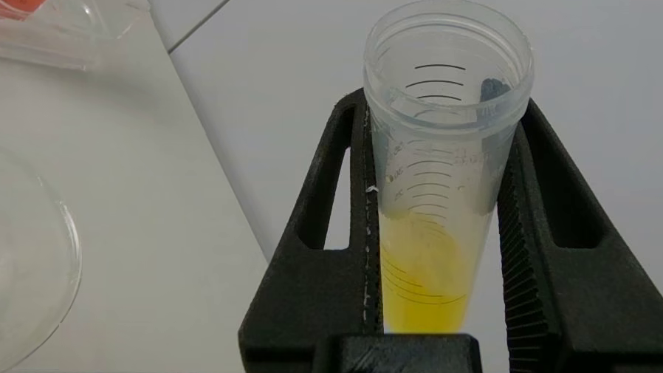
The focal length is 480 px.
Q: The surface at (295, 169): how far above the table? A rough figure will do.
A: Measured up from the table, the surface at (295, 169) is at 6 centimeters.
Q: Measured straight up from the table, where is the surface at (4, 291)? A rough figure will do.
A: Measured up from the table, the surface at (4, 291) is at 0 centimeters.
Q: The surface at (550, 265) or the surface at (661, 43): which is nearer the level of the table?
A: Of the surface at (550, 265) and the surface at (661, 43), the surface at (550, 265) is lower.
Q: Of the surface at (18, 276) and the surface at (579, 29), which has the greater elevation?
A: The one that's higher is the surface at (579, 29).
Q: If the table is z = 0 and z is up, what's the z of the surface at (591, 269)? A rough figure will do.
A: Relative to the table, the height of the surface at (591, 269) is 24 centimeters.
